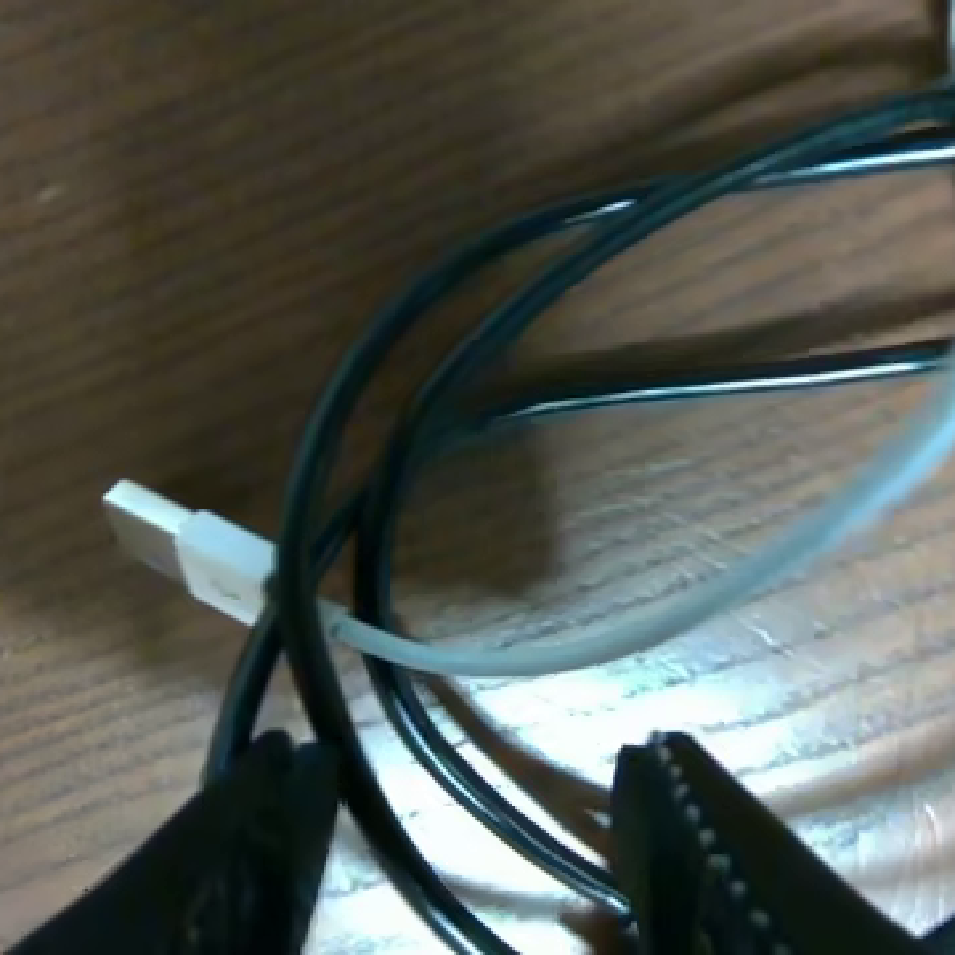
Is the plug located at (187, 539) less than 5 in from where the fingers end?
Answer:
yes
